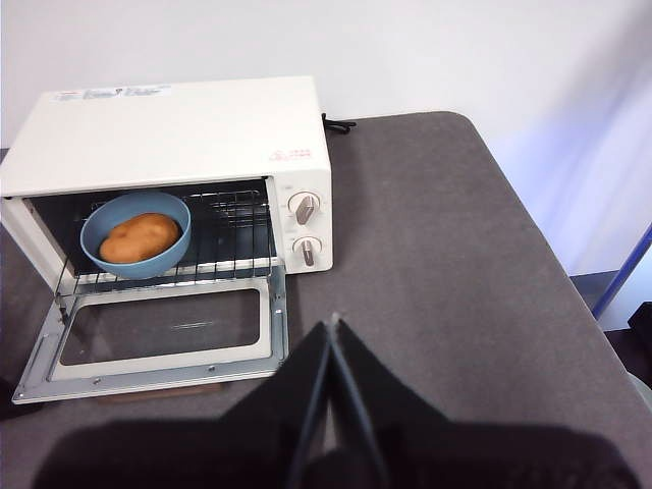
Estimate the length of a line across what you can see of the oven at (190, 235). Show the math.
Real span ~ 35.6 cm
Edges: (20, 248), (331, 226)
Span in pixels = sqrt((331 - 20)**2 + (248 - 226)**2) = 312 px
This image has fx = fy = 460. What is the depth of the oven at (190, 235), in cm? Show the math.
Depth = focal length * real span / span in pixels = 460 * 35.6 / 312 = 52.5 cm
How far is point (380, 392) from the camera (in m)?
0.089
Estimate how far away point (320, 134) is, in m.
0.538
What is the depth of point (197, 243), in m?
0.621
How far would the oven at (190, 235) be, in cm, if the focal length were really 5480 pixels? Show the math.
Depth = focal length * real span / span in pixels = 5480 * 35.6 / 312 = 625.3 cm
